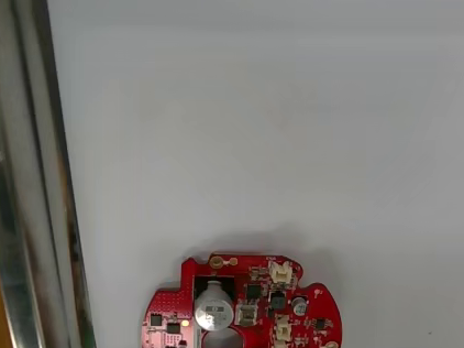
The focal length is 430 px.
Depth of the silver-topped capacitor @ <213, 306> from the viewer? A rough figure will do. Use a full sentence.

The depth at the silver-topped capacitor @ <213, 306> is 17 centimeters.

